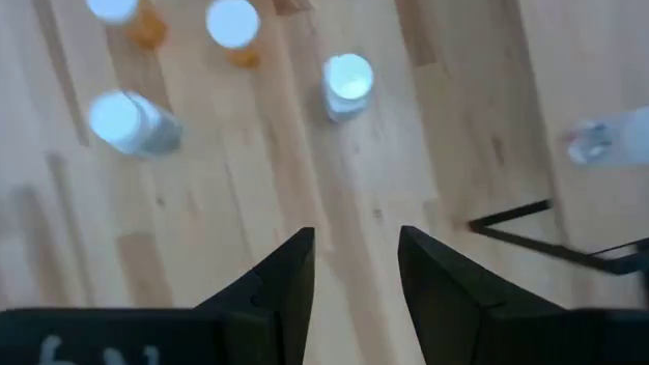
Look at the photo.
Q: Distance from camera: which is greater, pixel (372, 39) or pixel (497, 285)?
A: pixel (372, 39)
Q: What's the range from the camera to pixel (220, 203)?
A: 360 mm
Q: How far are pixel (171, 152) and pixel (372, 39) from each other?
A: 248 mm
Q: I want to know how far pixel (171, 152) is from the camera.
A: 355 mm
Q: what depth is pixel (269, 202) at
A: 365 mm
